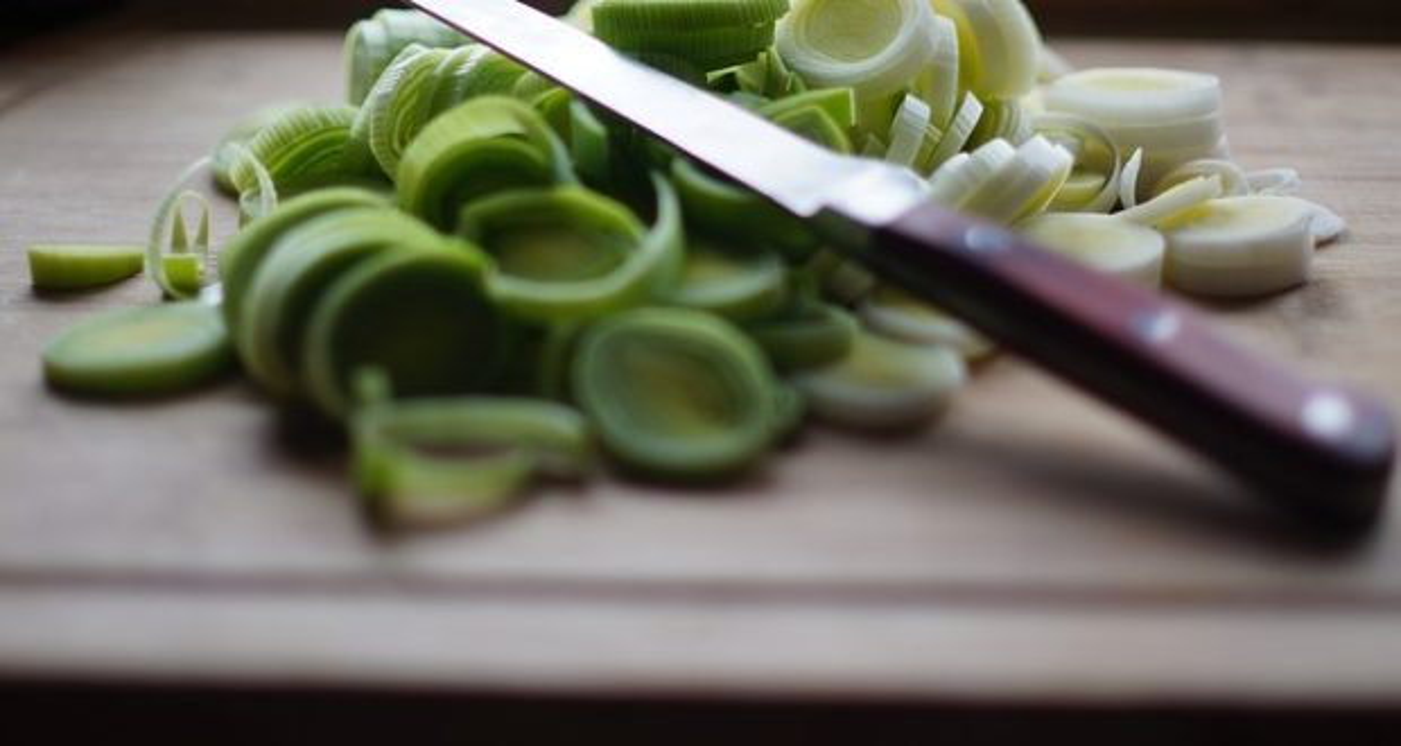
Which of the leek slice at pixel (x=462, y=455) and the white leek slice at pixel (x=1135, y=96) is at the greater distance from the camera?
The white leek slice.
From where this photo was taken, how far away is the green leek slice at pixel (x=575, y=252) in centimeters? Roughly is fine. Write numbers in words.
Forty-two centimetres.
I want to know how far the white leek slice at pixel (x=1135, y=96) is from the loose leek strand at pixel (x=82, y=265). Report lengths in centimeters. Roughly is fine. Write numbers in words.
Twenty-two centimetres.
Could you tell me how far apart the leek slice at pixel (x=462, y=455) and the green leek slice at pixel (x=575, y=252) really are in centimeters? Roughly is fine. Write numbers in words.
Five centimetres.
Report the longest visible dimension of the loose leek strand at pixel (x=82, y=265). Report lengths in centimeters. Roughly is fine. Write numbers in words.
Two centimetres.
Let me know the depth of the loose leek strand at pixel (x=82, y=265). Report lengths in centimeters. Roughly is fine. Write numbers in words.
Forty-six centimetres.
